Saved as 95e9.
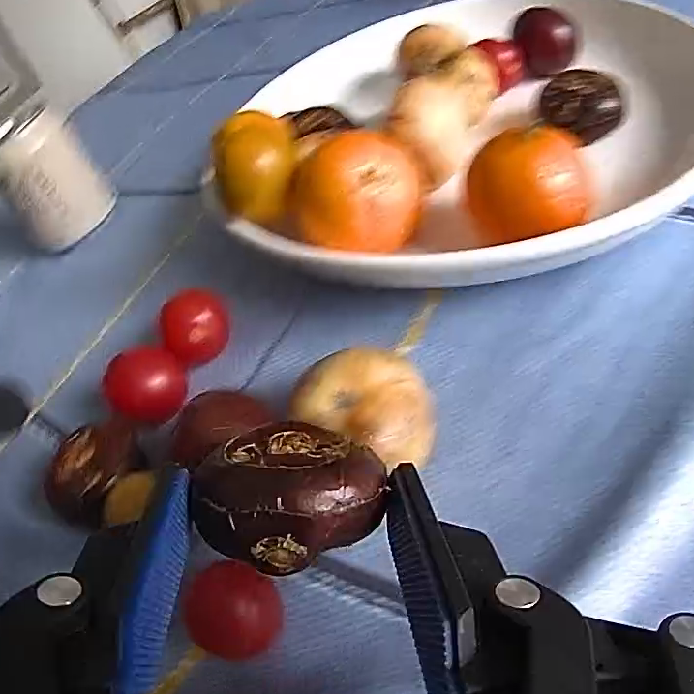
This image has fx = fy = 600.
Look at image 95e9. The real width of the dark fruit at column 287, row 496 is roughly 3.8 cm.
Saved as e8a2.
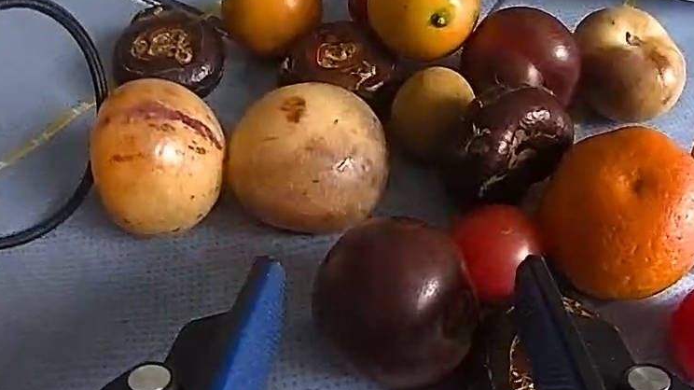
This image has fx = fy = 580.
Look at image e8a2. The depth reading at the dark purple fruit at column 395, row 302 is 11.6 cm.
